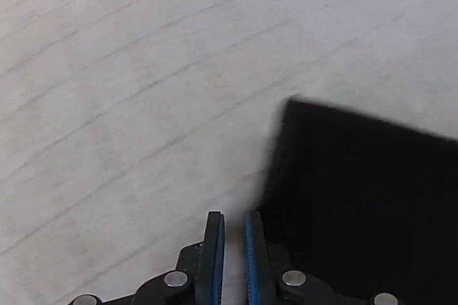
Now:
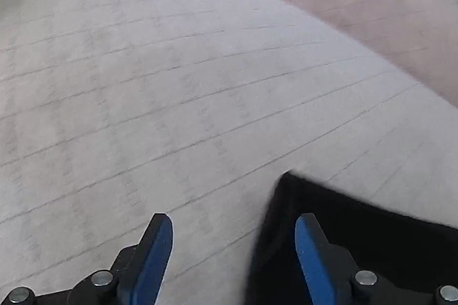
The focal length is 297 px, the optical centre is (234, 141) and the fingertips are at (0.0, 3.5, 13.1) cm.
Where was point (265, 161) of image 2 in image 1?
[272, 80]
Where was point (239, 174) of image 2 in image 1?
[237, 100]
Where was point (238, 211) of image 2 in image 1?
[237, 148]
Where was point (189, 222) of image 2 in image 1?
[171, 168]
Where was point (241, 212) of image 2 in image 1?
[241, 148]
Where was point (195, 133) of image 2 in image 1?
[178, 60]
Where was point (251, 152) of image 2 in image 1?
[254, 72]
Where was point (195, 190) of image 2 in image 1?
[179, 127]
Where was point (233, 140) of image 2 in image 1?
[228, 60]
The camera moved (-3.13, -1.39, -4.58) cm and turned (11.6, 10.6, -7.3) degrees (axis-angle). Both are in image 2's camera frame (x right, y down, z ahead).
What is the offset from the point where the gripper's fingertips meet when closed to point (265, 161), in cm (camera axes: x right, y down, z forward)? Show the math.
In image 1: (272, 80)
Lens distortion: small
Corrected for the turn = (272, 80) rotated by (-11.6, -10.6, 7.3) degrees = (220, 143)
Parallax in x = 220 - 265 = -45 px
Pixels from centre = 220 - 234 = -14 px
Depth = (focal length * move right - pixels from centre * move ahead) / parallax = (297 * (-3.13) - (-14) * (-4.58)) / (-45) = (-929.61 - 64.12) / (-45) = -993.73 / (-45) = 22.1 cm
Right of the camera = (x - centre x) * depth / focal length = (265 - 234) * 22.1 / 297 = 2.3 cm
Down from the camera = (y - centre y) * depth / focal length = (161 - 141) * 22.1 / 297 = 1.5 cm
Offset = (right, down, depth) - fingertips = (2.3, 1.5, 22.1) - (0.0, 3.5, 13.1) = (2.3, -2.0, 9.0) cm
Between the fingers? no
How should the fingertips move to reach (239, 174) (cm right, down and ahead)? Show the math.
In image 1: (237, 100)
Lens distortion: small
Corrected for the turn = (237, 100) rotated by (-11.6, -10.6, 7.3) degrees = (183, 157)
Parallax in x = 183 - 239 = -56 px
Pixels from centre = 183 - 234 = -51 px
Depth = (focal length * move right - pixels from centre * move ahead) / parallax = (297 * (-3.13) - (-51) * (-4.58)) / (-56) = (-929.61 - 233.58) / (-56) = -1163.19 / (-56) = 20.8 cm
Right of the camera = (x - centre x) * depth / focal length = (239 - 234) * 20.8 / 297 = 0.4 cm
Down from the camera = (y - centre y) * depth / focal length = (174 - 141) * 20.8 / 297 = 2.3 cm
Offset = (right, down, depth) - fingertips = (0.4, 2.3, 20.8) - (0.0, 3.5, 13.1) = (0.4, -1.2, 7.7) cm
Between the fingers? no
